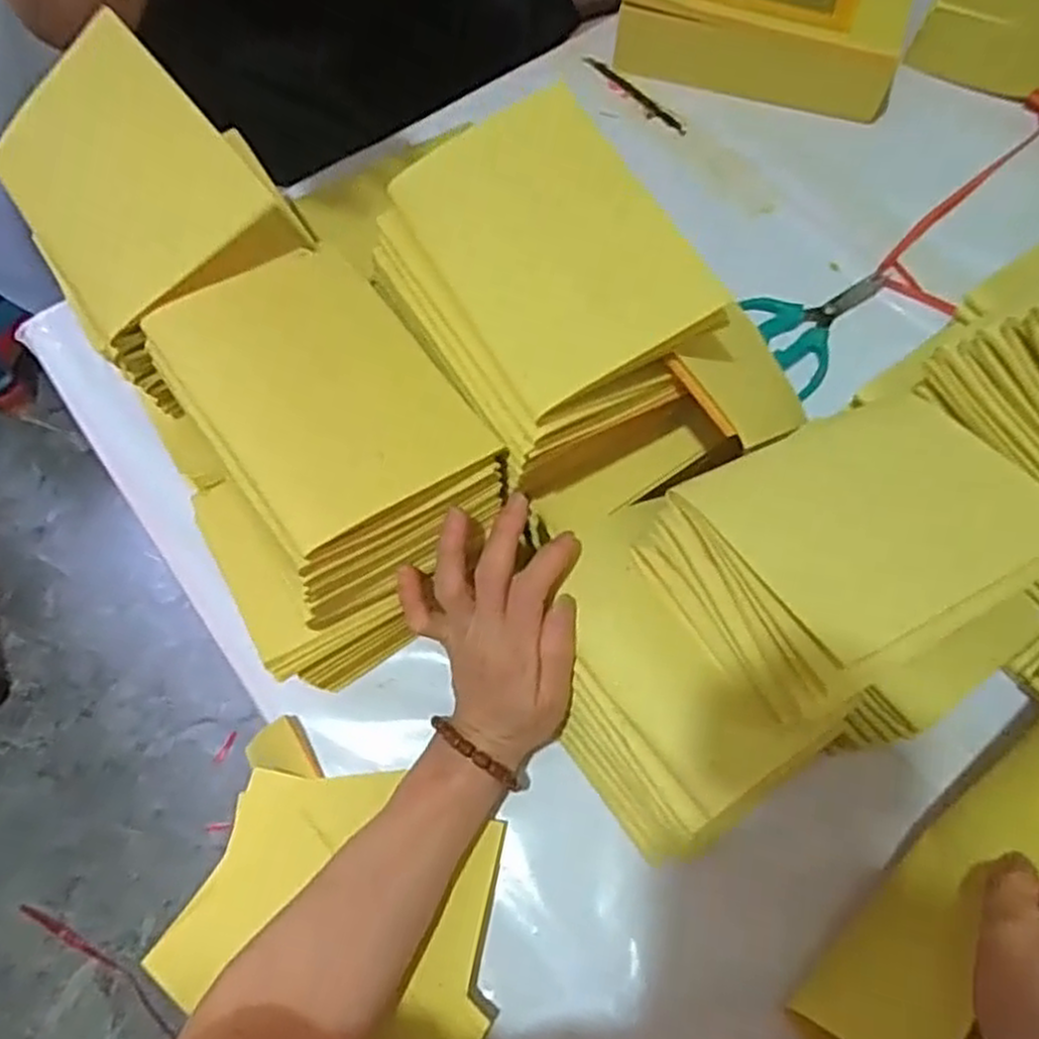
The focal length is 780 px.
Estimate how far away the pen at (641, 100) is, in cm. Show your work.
Edge pixels: (584, 57), (684, 135)
True size parallel to the image plane: about 11.1 cm
Size in pixels = sqrt((684 - 584)^2 + (135 - 57)^2) = 127 px
Distance from the camera = focal length * true size / size in pixels = 780 * 11.1 / 127 = 68.2 cm
